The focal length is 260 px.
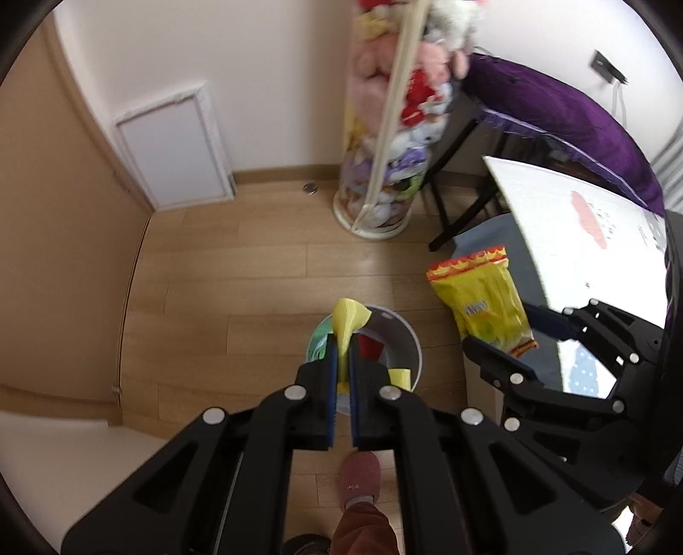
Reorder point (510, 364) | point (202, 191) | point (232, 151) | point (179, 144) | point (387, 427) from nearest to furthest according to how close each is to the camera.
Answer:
point (387, 427), point (510, 364), point (179, 144), point (232, 151), point (202, 191)

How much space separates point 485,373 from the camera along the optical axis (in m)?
0.120

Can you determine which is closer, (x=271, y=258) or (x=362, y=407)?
(x=362, y=407)

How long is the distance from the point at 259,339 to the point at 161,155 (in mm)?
733

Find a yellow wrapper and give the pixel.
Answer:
(348,324)

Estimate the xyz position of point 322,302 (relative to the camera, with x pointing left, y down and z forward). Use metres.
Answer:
(0.062, 0.079, 0.796)

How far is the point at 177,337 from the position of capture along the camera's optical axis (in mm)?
716

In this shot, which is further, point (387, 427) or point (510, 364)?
point (510, 364)

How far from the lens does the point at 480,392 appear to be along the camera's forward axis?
1.707 feet

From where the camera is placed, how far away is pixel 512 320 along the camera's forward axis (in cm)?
13.9

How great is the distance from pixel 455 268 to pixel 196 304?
2.719 ft

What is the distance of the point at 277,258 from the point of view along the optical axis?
2.778ft

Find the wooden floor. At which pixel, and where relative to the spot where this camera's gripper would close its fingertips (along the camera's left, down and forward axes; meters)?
[239, 273], offset (0.341, -0.044, 0.687)

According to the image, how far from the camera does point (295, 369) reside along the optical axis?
0.710 m

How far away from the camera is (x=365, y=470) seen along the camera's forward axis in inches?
22.58

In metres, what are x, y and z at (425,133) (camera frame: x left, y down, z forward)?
(-0.205, -0.354, 0.560)

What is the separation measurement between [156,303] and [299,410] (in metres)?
0.937

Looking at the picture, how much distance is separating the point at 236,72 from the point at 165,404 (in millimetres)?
1027

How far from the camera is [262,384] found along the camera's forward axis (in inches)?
26.99

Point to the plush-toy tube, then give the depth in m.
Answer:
(384, 128), 0.501 m

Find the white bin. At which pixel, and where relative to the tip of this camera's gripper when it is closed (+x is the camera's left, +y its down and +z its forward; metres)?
[410,337], offset (-0.135, 0.089, 0.379)
